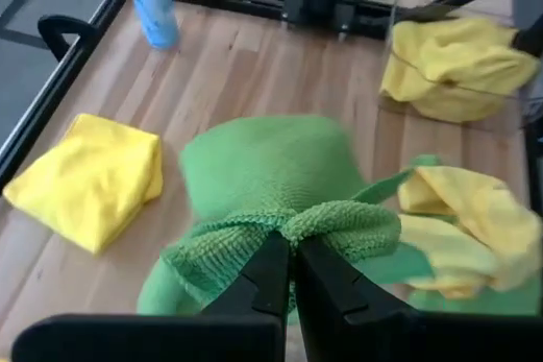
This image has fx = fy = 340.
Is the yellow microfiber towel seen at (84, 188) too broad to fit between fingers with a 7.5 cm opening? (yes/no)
yes
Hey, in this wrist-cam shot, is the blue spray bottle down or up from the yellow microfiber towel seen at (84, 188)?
up
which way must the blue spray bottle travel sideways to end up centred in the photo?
right
